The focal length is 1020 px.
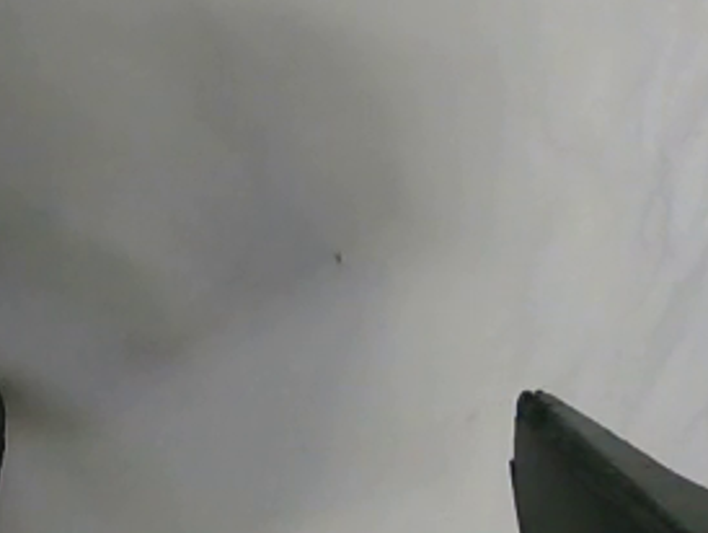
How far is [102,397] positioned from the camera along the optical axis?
0.16m

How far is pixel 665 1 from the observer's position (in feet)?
0.70

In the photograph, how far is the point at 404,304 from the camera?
0.20 metres

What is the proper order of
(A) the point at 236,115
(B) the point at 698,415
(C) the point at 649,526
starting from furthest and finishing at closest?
(B) the point at 698,415, (A) the point at 236,115, (C) the point at 649,526

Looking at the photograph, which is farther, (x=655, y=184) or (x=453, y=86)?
(x=655, y=184)

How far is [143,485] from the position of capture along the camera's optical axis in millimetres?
172

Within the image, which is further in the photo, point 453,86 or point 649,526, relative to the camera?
point 453,86

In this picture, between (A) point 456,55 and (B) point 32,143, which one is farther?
(A) point 456,55

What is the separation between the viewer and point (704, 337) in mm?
282

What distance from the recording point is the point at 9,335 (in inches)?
5.74

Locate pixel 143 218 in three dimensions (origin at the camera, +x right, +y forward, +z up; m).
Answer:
(-0.032, 0.153, 0.007)

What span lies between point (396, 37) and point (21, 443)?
0.09 m

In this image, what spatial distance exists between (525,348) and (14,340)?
12.2 centimetres

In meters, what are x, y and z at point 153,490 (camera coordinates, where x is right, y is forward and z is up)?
(-0.035, 0.175, -0.039)

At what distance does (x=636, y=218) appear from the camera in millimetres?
238

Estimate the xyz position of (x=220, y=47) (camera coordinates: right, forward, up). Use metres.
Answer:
(-0.020, 0.150, 0.032)

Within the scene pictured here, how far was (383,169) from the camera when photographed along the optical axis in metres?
0.18

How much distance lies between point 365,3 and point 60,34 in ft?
0.17

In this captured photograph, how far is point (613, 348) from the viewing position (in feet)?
0.83

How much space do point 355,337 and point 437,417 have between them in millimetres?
36

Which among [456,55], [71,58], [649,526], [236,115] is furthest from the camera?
[456,55]

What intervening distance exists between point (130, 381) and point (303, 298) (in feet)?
0.12

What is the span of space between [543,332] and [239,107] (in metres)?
0.10
